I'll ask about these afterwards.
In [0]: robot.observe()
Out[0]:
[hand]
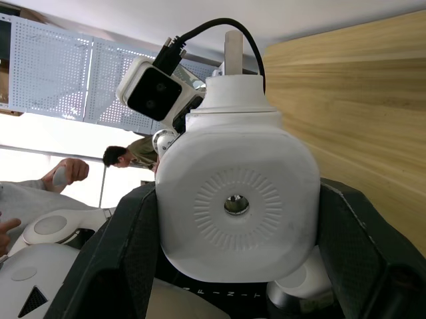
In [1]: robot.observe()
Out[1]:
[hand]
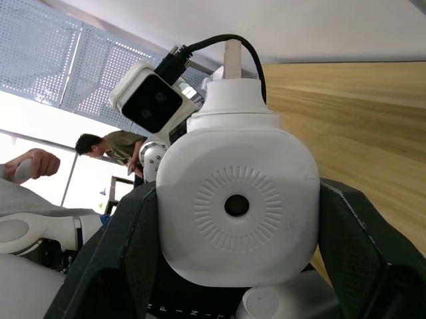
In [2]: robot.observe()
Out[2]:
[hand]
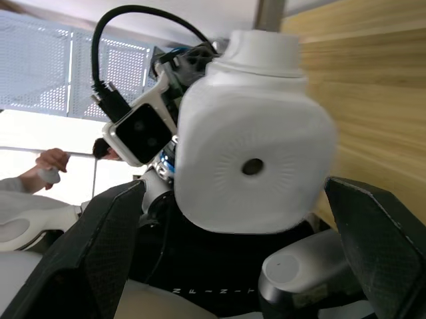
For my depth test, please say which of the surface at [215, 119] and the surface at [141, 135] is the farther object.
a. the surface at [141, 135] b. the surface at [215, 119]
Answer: a
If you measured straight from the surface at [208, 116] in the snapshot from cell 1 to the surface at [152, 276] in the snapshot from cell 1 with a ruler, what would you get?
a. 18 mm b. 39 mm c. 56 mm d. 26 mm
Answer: c
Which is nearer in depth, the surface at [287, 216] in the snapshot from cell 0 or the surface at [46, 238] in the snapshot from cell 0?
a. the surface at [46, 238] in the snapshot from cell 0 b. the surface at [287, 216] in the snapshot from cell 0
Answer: b
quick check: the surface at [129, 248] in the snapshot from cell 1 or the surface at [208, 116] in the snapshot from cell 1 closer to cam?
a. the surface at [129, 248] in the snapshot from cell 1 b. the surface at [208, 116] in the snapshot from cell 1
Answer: a
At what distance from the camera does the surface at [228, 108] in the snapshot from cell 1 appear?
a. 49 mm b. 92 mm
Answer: b
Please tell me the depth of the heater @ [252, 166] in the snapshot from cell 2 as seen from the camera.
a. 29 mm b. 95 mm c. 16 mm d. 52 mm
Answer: b
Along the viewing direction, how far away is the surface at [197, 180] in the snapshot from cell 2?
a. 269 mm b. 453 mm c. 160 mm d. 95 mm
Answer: d
